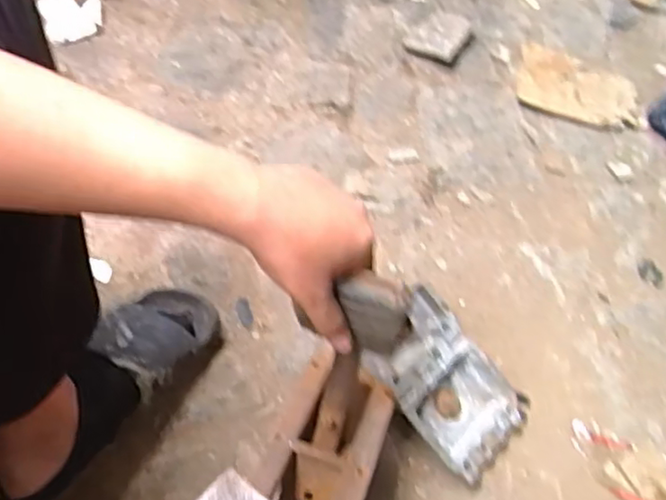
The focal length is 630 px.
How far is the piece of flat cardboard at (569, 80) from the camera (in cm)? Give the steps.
Opposite edges: (516, 69), (637, 109)
Physical size ≈ 21.5 cm
Apparent size = √((637 − 516)² + (109 − 69)²) = 127 px
Distance = focal length × physical size / apparent size = 630 × 21.5 / 127 = 106.7 cm
